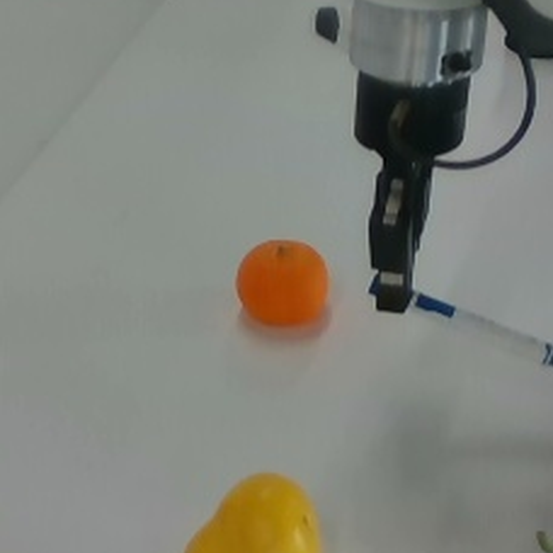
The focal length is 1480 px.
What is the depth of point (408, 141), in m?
0.97
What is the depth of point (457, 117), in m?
0.97
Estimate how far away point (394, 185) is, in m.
0.99
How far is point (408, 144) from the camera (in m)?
0.97
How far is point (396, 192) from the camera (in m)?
0.98
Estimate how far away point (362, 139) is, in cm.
99.4
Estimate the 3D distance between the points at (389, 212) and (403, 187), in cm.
2.2
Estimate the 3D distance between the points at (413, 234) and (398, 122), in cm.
8.8
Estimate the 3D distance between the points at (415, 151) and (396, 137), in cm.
1.6
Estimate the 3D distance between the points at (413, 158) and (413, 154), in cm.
0.3
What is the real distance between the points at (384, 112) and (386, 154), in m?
0.03
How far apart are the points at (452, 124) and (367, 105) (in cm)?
5.7
